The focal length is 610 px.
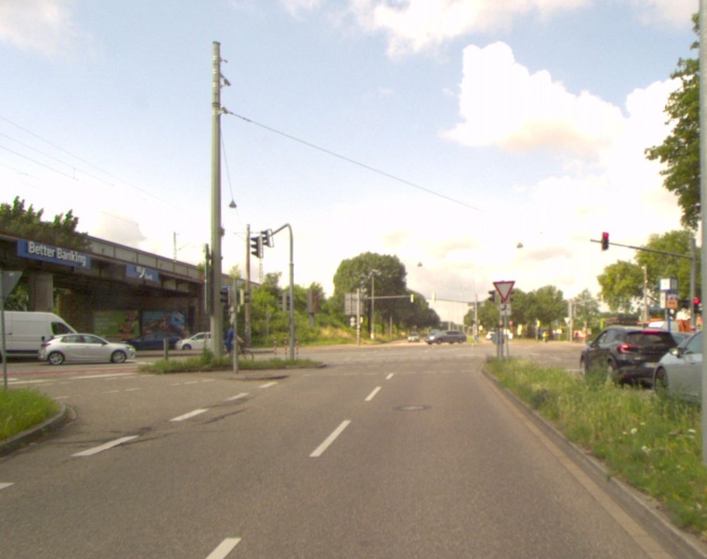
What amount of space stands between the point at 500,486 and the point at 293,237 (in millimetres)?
21795

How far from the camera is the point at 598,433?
665 centimetres

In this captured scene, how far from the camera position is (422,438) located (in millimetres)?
9055

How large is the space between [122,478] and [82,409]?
7905 mm

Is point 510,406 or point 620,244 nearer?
point 510,406

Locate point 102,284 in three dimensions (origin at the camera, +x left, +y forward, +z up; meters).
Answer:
(19.23, 51.23, -0.68)

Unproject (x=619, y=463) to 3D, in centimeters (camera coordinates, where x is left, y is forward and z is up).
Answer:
(-267, 561, -183)

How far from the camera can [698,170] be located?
1950cm

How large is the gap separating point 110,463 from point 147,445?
1.14m

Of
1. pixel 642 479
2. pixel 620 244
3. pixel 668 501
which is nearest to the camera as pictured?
pixel 668 501

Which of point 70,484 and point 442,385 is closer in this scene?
point 70,484

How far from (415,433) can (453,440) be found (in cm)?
91

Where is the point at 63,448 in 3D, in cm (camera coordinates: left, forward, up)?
(434, 978, -263)

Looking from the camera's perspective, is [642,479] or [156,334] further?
[156,334]

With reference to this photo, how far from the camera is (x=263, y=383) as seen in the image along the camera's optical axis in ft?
63.4

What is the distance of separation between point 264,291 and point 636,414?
69811 millimetres

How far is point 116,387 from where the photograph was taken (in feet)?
64.9

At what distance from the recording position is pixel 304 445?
351 inches

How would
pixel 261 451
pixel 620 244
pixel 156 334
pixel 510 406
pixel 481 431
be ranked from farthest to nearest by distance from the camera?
pixel 156 334
pixel 620 244
pixel 510 406
pixel 481 431
pixel 261 451

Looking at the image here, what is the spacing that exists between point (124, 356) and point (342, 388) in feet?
54.9

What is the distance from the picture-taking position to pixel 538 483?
612 centimetres

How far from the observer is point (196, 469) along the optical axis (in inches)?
305

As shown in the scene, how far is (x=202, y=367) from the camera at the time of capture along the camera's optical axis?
2410 centimetres
